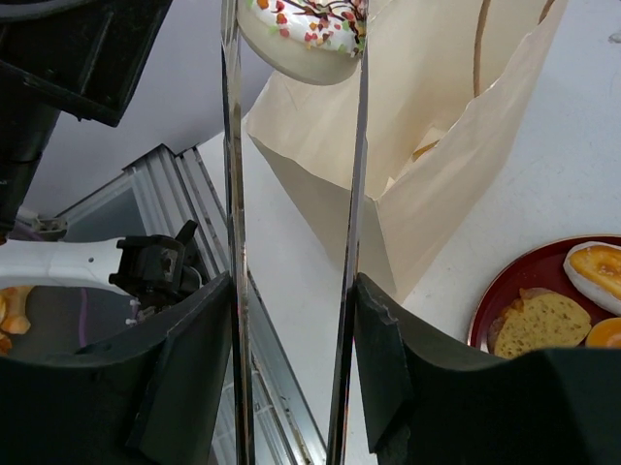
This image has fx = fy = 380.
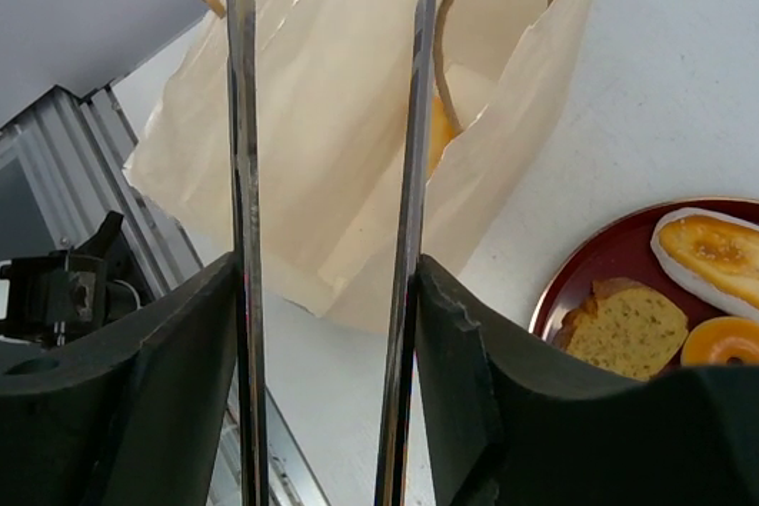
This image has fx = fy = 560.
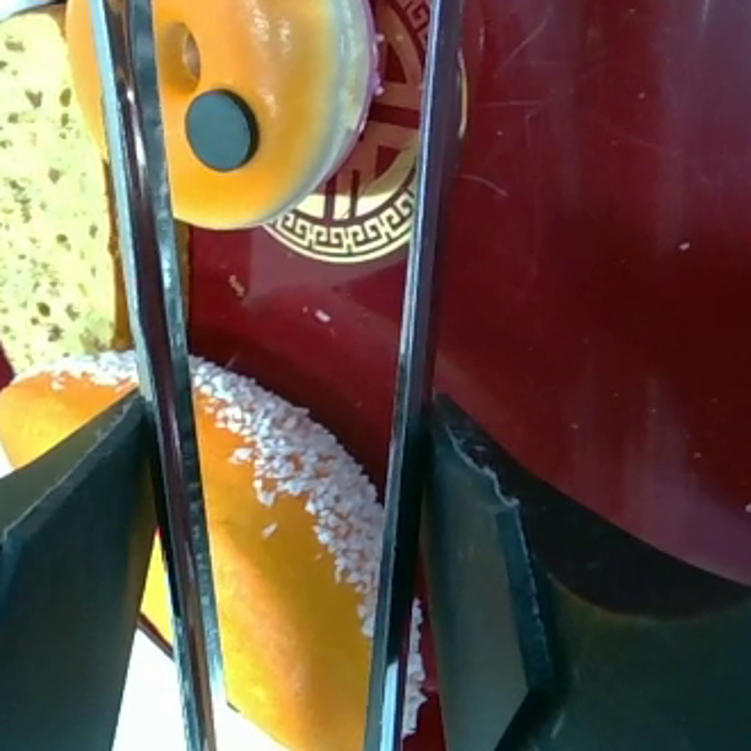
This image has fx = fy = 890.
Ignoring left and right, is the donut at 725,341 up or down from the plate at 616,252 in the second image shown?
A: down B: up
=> A
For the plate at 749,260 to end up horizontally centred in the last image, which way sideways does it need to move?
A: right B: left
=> B
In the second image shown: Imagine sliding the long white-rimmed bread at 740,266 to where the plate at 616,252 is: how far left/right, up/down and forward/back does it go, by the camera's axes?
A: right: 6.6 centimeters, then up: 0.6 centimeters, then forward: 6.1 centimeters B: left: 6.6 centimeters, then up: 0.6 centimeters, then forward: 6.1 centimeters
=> B
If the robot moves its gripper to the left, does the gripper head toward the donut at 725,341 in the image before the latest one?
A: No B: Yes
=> A
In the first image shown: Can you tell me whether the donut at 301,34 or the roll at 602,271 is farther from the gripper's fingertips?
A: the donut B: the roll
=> B
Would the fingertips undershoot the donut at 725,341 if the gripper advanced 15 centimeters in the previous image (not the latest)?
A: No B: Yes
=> A
